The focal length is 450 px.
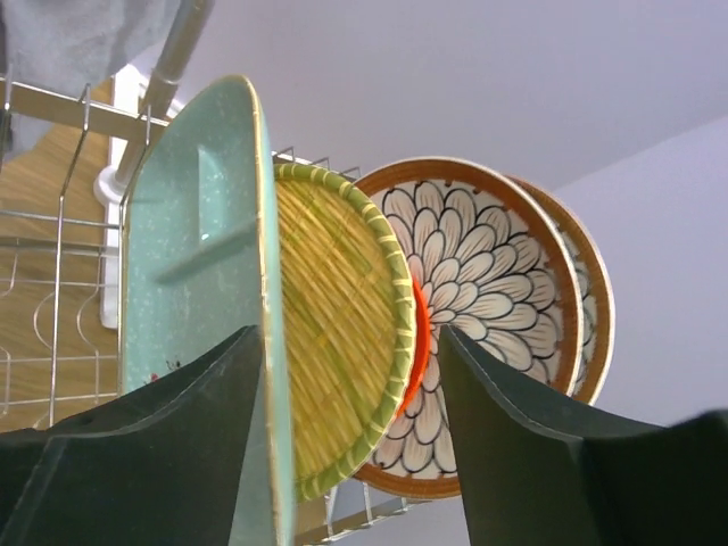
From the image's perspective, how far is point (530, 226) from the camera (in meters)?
0.242

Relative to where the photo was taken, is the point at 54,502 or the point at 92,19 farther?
the point at 92,19

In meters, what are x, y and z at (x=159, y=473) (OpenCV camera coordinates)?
(-0.036, 0.035, 0.077)

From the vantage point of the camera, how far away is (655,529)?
0.140ft

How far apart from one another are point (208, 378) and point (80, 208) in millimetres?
569

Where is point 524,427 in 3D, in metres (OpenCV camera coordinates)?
(0.024, 0.023, 0.067)

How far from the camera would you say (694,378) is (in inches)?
17.98

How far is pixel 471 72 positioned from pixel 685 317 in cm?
38.0

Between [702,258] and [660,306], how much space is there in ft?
0.224

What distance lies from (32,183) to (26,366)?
0.217m

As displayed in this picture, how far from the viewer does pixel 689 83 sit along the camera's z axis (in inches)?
20.19

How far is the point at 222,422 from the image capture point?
0.109 metres

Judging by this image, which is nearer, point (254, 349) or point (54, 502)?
point (54, 502)

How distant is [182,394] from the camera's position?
8.9 cm

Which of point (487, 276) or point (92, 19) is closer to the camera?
point (487, 276)

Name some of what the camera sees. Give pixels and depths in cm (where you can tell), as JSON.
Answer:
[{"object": "orange plate", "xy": [419, 341]}, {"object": "yellow woven plate", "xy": [336, 341], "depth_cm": 22.5}, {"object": "pale green plate", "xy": [193, 284], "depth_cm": 22.8}]

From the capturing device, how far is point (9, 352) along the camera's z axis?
471 millimetres

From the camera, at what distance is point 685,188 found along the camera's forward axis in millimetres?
542
